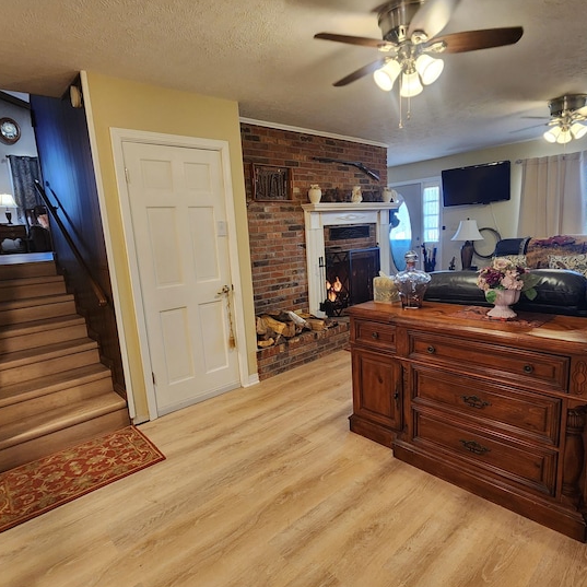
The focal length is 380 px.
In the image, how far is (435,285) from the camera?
2.33 m

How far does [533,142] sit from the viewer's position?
221 inches

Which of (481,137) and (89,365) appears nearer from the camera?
(89,365)

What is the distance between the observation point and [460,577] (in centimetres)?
147

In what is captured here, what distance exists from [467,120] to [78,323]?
4.56 m

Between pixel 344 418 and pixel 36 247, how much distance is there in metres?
6.89

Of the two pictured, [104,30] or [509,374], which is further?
[104,30]

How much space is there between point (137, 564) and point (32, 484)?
104 centimetres

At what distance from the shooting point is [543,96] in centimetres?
358

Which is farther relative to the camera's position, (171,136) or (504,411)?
(171,136)

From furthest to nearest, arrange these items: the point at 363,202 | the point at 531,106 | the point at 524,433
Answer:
the point at 363,202, the point at 531,106, the point at 524,433

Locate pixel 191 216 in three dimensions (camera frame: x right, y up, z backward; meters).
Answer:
(-0.81, 0.61, -3.08)

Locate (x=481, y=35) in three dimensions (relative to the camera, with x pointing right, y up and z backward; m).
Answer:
(0.90, 1.23, -1.82)

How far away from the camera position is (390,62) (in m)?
2.08

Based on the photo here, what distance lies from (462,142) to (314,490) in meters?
5.35

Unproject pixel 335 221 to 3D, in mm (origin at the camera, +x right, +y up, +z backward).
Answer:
(506, 869, -4584)

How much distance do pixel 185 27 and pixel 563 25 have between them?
2164mm

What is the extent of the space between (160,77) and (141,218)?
38.0 inches

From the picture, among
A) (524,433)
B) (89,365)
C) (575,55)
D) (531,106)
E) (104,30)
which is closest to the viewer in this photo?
(524,433)

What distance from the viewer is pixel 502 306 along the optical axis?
74.4 inches

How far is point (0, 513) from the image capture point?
2.02m

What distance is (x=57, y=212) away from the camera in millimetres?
3944

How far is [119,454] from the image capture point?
2512 mm
